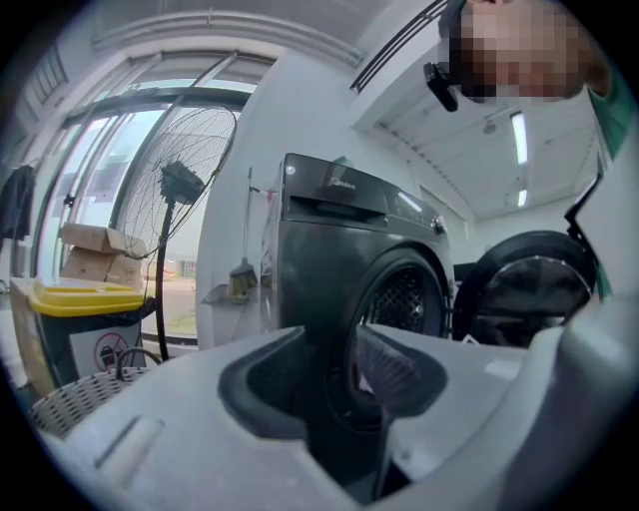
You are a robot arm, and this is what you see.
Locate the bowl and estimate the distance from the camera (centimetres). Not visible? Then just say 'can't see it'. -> can't see it
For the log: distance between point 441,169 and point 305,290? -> Roughly 352.1 cm.
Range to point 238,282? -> Roughly 61.4 cm.
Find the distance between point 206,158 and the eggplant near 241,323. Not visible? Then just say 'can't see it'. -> can't see it
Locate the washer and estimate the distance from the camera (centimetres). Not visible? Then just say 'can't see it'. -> 320,240, 21.1 cm
